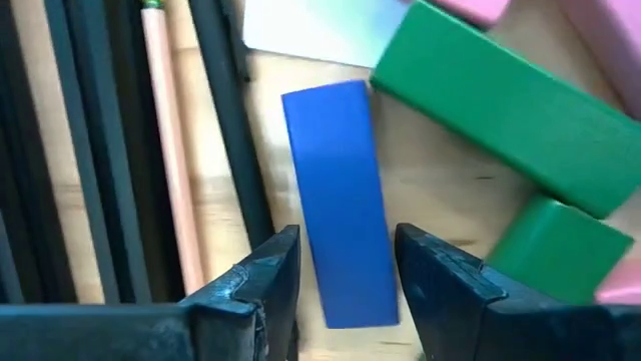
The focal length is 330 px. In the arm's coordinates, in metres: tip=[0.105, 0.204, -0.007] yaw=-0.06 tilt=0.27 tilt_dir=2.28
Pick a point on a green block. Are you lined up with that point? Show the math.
Green block: pixel (555, 133)
Going straight down, the gripper lands at: (353, 240)
Gap right in the picture ≈ 0.053 m
Gap up in the picture ≈ 0.035 m
Picture right, in the arm's axes = (cos(yaw), sin(yaw)) = (cos(-0.06), sin(-0.06)) = (0.998, -0.060)
Picture up, in the arm's axes = (-sin(yaw), cos(yaw)) = (0.060, 0.998)
Move = gap right · picture right + gap up · picture up = 0.053 · (0.998, -0.060) + 0.035 · (0.060, 0.998) = (0.055, 0.032) m
New position = tip + move = (0.105, 0.204) + (0.055, 0.032) = (0.160, 0.236) m
Length of the move = √(0.055² + 0.032²) = 0.064 m
Lined up (within 0.02 m)? 0.064 ≥ 0.02, so no
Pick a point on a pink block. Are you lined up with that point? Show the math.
Pink block: pixel (606, 19)
Going straight down, the gripper lands at: (353, 240)
Gap right in the picture ≈ 0.062 m
Gap up in the picture ≈ 0.063 m
Picture right, in the arm's axes = (cos(yaw), sin(yaw)) = (cos(-0.06), sin(-0.06)) = (0.998, -0.060)
Picture up, in the arm's axes = (-sin(yaw), cos(yaw)) = (0.060, 0.998)
Move = gap right · picture right + gap up · picture up = 0.062 · (0.998, -0.060) + 0.063 · (0.060, 0.998) = (0.066, 0.059) m
New position = tip + move = (0.105, 0.204) + (0.066, 0.059) = (0.171, 0.263) m
Length of the move = √(0.066² + 0.059²) = 0.089 m
Lined up (within 0.02 m)? 0.089 ≥ 0.02, so no
